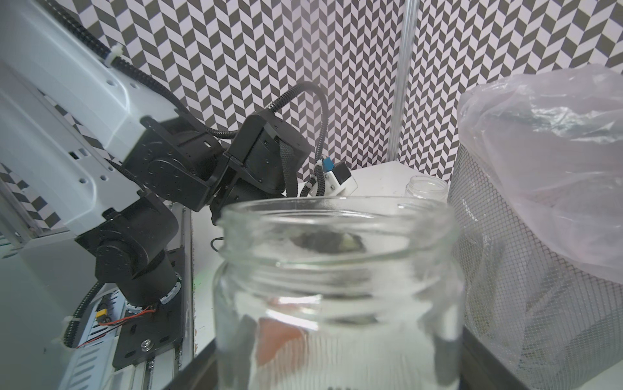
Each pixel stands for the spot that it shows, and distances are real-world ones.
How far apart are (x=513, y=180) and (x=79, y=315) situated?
523 mm

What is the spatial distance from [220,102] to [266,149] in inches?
16.19

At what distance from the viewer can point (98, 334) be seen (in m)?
0.284

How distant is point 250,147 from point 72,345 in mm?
332

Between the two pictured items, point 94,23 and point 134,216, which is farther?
point 94,23

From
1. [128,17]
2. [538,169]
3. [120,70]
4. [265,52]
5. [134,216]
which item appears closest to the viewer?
[538,169]

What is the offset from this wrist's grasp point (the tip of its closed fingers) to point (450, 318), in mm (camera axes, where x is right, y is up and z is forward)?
(135, -64, 130)

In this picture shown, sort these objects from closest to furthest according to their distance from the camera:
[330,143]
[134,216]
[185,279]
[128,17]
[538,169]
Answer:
1. [538,169]
2. [134,216]
3. [185,279]
4. [128,17]
5. [330,143]

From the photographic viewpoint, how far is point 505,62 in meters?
0.491

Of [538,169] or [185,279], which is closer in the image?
[538,169]

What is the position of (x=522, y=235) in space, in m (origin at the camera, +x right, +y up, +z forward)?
(0.169, -0.027, 0.181)

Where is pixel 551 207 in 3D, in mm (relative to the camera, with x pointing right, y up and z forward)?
(160, -5, 150)

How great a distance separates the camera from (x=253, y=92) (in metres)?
0.559

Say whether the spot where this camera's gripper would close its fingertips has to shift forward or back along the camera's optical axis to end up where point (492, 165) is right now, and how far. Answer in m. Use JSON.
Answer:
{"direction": "forward", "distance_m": 0.078}

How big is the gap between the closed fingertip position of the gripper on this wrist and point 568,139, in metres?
0.174

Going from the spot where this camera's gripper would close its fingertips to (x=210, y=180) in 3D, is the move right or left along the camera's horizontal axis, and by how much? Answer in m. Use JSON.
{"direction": "left", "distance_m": 0.108}

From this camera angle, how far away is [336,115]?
2.305 feet

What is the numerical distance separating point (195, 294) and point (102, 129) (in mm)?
241

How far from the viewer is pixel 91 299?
1.058 feet

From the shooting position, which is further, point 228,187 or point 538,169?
point 228,187

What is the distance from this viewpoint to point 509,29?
0.475 metres

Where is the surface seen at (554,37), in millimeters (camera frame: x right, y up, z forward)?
(453, 293, 419)

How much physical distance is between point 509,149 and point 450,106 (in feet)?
1.837

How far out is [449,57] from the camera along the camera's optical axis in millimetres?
596

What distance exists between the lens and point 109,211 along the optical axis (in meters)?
0.250

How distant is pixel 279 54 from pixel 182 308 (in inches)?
21.65

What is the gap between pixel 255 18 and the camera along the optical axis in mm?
497
